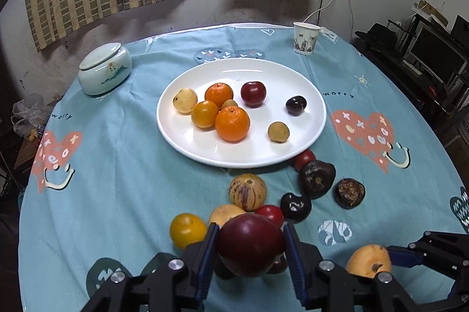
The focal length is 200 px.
[INFO] farthest of the paper cup at (305,32) and the red tomato-like fruit at (253,92): the paper cup
[INFO] true width of the red tomato-like fruit at (253,92): 38 millimeters
[INFO] the white plate at (204,146)/the large dark red fruit at (251,242) closer to camera: the large dark red fruit
